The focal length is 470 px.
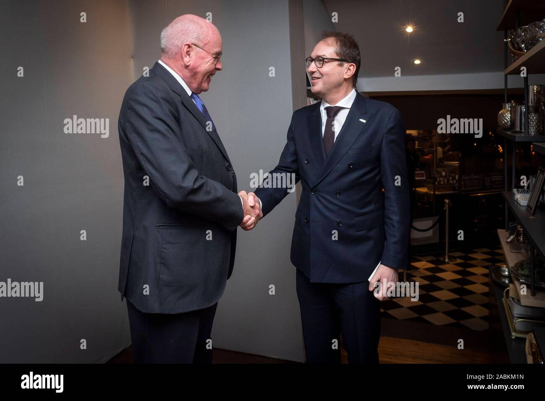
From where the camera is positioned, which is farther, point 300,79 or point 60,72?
point 300,79

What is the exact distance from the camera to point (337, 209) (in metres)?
1.97

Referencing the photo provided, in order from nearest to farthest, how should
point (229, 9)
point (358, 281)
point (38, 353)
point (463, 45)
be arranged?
1. point (358, 281)
2. point (38, 353)
3. point (229, 9)
4. point (463, 45)

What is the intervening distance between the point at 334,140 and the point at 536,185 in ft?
4.25

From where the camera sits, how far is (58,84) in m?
2.49

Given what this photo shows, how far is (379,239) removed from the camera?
78.3 inches

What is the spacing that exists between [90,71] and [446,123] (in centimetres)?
565

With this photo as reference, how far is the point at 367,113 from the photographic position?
1983 millimetres

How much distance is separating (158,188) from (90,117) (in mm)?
1453

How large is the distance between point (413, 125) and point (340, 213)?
5.22m

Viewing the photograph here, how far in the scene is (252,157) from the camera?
3062 millimetres

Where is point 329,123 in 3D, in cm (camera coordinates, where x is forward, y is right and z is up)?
(207, 25, 34)

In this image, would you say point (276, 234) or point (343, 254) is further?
point (276, 234)

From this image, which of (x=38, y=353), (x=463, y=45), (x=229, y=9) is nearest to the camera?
(x=38, y=353)

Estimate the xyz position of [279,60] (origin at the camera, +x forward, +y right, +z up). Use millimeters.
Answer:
(2900, 43, 862)

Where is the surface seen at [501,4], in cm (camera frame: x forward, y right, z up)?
(365, 178, 152)

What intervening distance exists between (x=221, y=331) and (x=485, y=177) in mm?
5893

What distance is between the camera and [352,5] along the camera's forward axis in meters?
3.95

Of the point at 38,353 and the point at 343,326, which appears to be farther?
the point at 38,353

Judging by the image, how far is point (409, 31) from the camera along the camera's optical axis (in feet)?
13.5

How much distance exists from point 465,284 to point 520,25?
3.39 m

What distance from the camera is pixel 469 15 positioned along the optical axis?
3.85 meters

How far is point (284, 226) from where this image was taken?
10.0 ft
